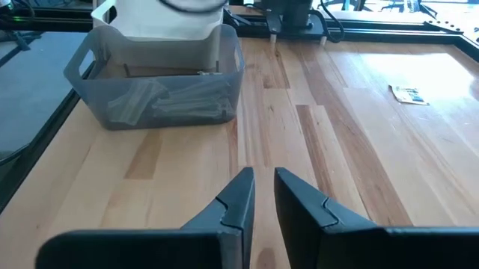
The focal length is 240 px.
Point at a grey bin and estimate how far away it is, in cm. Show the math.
Pixel: (163, 83)
Endpoints: (67, 78), (242, 76)
Apparent size = √((242 − 67)² + (78 − 76)²) = 175 px
True size ≈ 18.8 cm
Depth = focal length × true size ÷ apparent size = 240 × 18.8 ÷ 175 = 25.8 cm
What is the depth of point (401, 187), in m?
0.27
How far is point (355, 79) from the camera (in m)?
0.42
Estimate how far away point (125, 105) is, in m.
0.28
